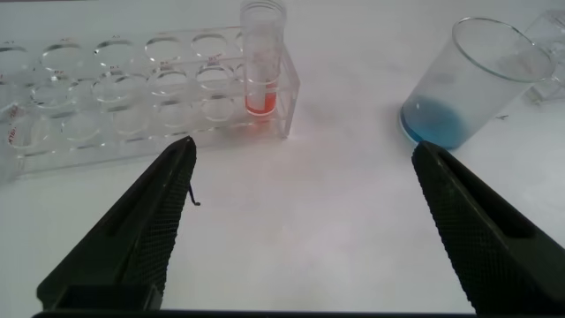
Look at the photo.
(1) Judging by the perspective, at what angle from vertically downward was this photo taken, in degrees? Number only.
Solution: 31
